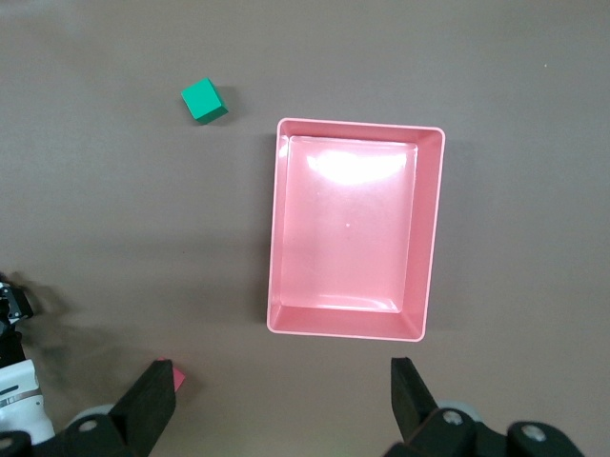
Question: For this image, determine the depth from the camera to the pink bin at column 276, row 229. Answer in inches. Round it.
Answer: 23 inches from the camera.

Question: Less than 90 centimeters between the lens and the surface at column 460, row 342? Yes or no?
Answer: Yes

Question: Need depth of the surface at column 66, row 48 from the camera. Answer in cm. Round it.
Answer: 61 centimeters.

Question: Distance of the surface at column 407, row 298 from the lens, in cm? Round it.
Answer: Looks like 63 centimeters.

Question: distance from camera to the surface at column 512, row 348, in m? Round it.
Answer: The camera is 0.66 meters from the surface at column 512, row 348.

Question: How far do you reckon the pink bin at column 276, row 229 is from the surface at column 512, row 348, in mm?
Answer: Straight line: 477 millimeters.

